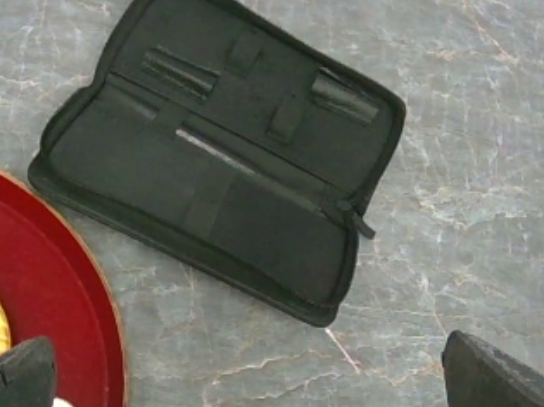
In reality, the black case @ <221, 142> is 21.6 cm wide.
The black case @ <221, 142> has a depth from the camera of 48.6 cm.
